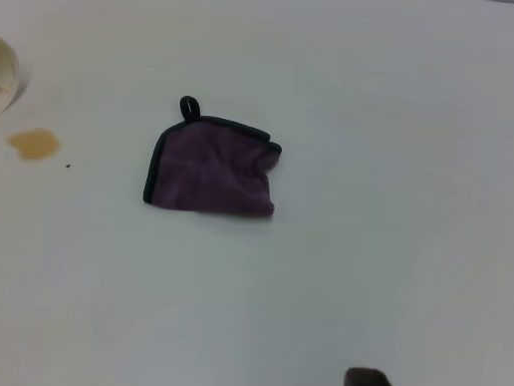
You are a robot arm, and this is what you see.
[INFO] rag (x, y): (212,176)
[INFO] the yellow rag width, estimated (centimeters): Not in frame.
